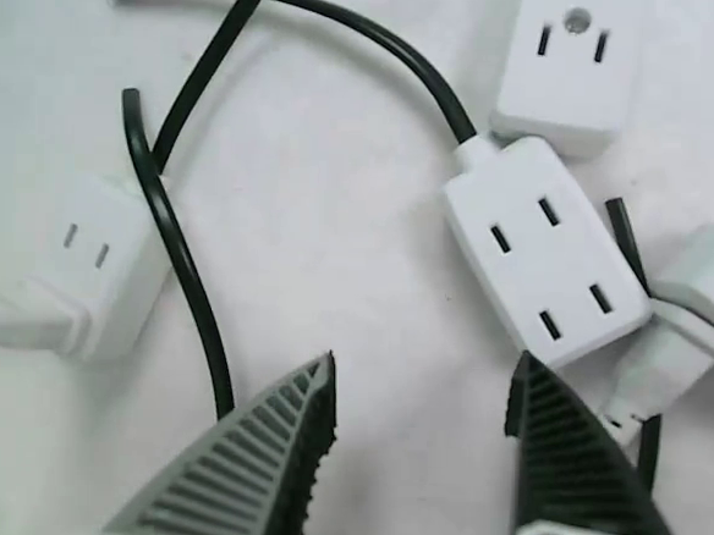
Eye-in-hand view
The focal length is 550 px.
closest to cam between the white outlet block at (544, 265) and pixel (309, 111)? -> the white outlet block at (544, 265)
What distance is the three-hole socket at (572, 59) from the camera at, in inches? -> about 5.3 inches
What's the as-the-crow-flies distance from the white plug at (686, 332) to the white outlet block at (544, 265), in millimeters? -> about 33 millimeters
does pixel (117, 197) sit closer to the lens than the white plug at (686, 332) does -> no
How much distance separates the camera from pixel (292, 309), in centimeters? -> about 17.2 centimeters
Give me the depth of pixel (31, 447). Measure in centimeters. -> about 19.0 centimeters
